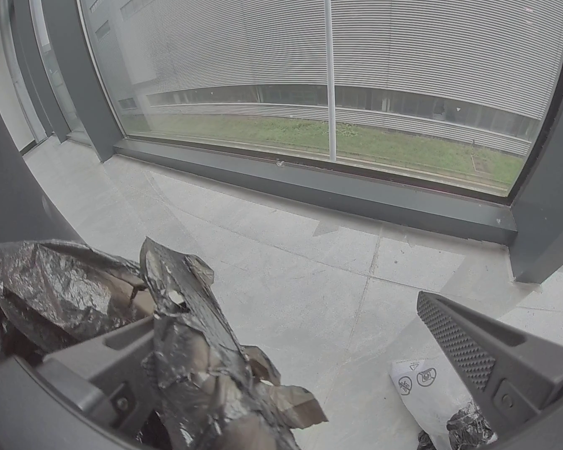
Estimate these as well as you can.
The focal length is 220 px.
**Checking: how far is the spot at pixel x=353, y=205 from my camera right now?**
41.0 centimeters

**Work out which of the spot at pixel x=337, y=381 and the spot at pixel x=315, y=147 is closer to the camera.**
the spot at pixel x=337, y=381

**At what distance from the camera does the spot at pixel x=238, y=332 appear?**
32.0 centimeters

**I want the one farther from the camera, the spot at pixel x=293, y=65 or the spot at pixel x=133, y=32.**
the spot at pixel x=133, y=32

